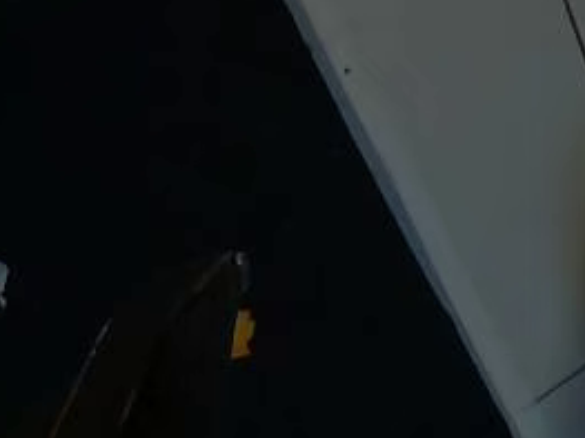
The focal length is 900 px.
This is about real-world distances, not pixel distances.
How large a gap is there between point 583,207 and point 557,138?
0.066 meters

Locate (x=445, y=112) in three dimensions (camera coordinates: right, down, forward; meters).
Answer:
(0.110, -0.076, 0.635)

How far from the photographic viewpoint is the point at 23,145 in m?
0.543

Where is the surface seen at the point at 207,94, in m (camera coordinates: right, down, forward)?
(-0.051, -0.078, 0.568)

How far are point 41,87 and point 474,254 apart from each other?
1.077 ft

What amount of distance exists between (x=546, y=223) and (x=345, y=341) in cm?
18.6

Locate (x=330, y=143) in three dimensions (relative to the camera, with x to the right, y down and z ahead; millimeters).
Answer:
(26, -51, 607)

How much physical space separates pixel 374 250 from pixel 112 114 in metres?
0.203

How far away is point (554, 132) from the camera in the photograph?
677 mm

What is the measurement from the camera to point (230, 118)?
578mm

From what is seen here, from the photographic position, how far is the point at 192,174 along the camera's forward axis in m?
0.578

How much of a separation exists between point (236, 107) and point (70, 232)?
0.407 feet

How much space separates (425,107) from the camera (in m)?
0.628

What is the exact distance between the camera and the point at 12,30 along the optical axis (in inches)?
20.51

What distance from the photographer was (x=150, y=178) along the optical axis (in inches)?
22.49

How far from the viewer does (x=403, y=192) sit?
0.636 metres

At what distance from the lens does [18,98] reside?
53.4 cm

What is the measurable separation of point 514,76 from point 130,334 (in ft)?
1.968
